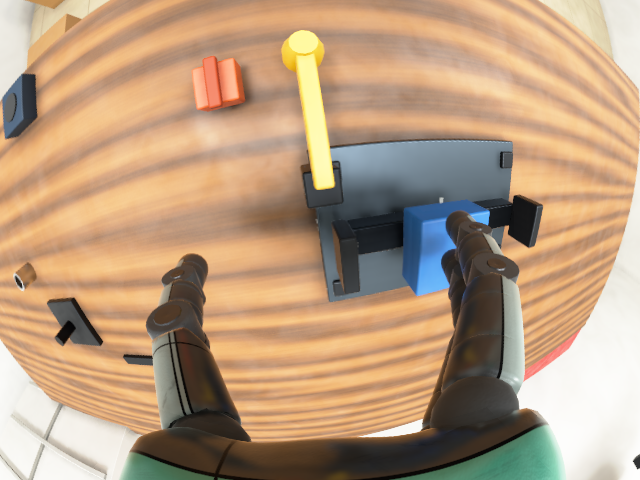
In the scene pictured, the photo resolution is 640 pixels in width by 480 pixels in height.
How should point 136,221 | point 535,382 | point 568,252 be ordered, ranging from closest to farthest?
point 136,221
point 568,252
point 535,382

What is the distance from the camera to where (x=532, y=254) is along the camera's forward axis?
0.931ft

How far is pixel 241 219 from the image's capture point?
0.706 feet

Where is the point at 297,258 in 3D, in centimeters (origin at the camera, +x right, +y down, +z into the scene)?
(-2.2, 1.8, 23.8)

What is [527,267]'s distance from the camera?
0.29m

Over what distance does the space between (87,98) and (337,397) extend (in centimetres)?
53.2

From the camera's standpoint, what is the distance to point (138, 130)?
16.6cm

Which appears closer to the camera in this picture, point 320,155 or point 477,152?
point 320,155

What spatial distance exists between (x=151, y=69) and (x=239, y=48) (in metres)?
0.08

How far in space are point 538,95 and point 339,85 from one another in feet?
0.86

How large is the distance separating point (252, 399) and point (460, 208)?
402 mm

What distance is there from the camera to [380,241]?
19.8 cm

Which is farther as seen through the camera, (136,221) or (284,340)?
(284,340)

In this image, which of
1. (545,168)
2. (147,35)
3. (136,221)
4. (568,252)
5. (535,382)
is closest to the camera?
(147,35)

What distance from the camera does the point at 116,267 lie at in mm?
218

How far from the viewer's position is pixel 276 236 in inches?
8.90

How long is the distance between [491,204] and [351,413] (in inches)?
17.04

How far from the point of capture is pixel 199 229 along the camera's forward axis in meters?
0.21

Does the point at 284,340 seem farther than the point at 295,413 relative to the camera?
No

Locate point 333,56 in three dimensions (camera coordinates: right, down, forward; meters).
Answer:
(0.011, -0.151, 0.164)

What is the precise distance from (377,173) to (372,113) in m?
0.05

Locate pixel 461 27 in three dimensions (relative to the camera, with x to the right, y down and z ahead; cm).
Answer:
(14.1, -21.2, 15.2)

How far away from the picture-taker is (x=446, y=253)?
128 millimetres
